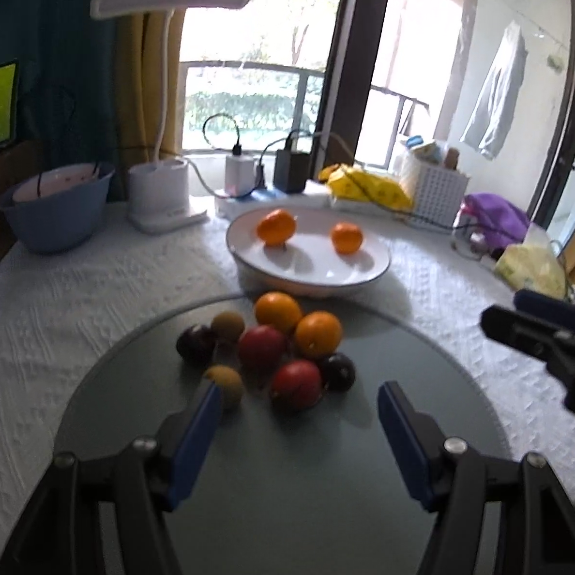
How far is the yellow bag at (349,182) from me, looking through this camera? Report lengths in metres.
The yellow bag at (349,182) sits about 0.42 m away.
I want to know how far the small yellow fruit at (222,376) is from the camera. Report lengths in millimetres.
The depth is 168 mm.
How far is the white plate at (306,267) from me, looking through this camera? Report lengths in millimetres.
That's 305 mm.
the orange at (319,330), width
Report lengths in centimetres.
Something like 3 cm.
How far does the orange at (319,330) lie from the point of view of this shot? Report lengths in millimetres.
Maybe 198 mm.
